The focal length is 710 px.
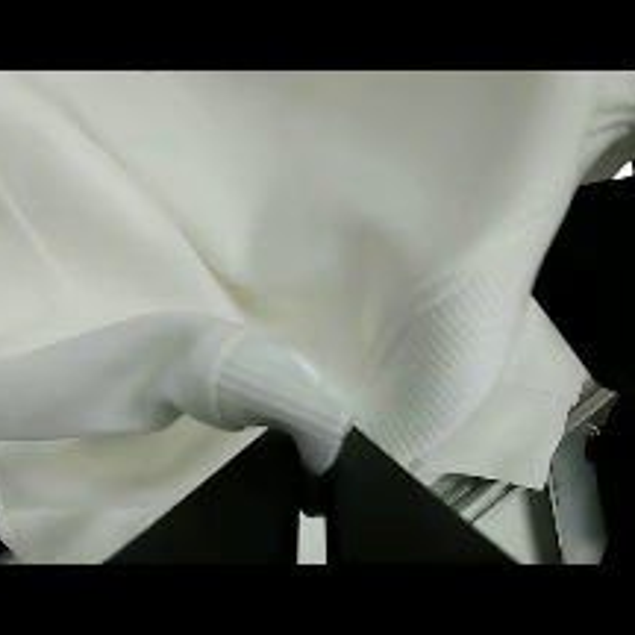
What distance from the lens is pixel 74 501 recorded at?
256mm

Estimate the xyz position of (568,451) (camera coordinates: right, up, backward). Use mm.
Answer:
(161, -86, -456)

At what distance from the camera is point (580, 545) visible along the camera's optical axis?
19.27 inches

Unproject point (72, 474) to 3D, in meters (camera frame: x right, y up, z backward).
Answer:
(-0.090, -0.058, -0.256)

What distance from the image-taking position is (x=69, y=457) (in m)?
0.256

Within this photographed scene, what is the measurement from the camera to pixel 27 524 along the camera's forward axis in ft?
0.814

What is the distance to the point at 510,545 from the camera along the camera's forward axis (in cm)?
44.9

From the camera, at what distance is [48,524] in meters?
0.251

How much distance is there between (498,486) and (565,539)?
9.4 centimetres

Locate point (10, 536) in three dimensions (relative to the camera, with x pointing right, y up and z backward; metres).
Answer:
(-0.109, -0.078, -0.246)

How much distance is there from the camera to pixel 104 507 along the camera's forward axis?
0.259m

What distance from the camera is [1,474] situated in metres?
0.241

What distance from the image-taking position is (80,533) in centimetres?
25.5

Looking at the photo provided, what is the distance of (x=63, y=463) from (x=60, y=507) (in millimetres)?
16

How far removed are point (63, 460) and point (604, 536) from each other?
1.300ft
